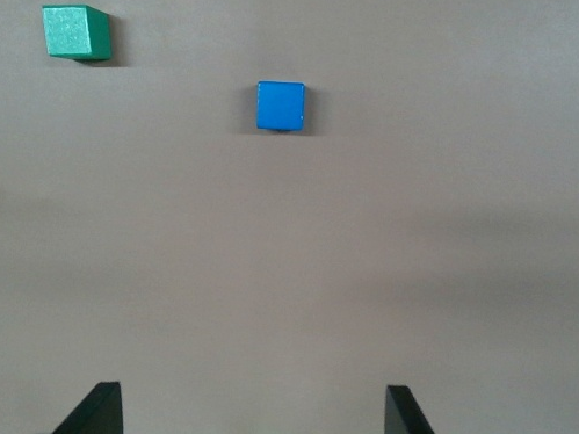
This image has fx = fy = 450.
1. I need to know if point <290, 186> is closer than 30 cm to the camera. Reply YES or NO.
NO
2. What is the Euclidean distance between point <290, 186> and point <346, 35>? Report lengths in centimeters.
18.2 cm
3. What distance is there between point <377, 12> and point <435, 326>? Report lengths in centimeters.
39.4 cm
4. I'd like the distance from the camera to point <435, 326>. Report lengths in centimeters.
59.1 cm
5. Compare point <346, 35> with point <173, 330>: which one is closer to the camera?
point <346, 35>
